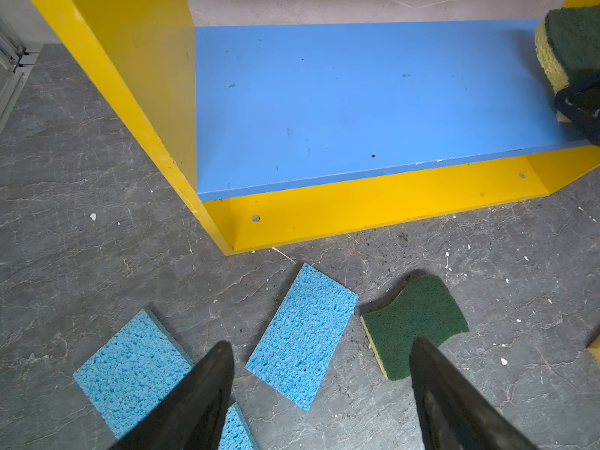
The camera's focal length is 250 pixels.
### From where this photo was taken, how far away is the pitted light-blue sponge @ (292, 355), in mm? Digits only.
267

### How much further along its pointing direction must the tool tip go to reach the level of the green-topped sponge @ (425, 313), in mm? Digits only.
148

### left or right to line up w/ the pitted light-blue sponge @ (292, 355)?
left

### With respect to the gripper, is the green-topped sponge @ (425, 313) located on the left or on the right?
right

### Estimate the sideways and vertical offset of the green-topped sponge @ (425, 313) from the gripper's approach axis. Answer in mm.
117 right / 137 down

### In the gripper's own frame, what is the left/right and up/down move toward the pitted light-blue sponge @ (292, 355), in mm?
33 left / 156 down

